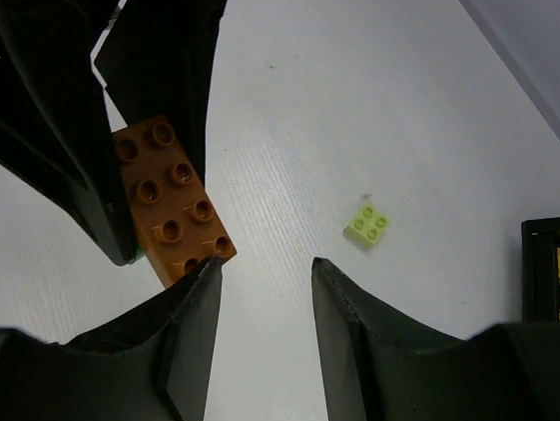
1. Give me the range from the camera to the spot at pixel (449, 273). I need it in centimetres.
It's 40.2 cm away.
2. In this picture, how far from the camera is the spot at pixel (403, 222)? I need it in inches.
Roughly 16.3 in from the viewpoint.
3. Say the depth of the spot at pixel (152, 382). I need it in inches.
2.7 in.
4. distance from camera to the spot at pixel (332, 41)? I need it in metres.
That's 0.483 m.
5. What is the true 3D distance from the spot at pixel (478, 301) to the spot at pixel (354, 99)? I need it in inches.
approx 10.0 in
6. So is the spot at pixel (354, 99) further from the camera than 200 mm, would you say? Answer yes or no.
yes
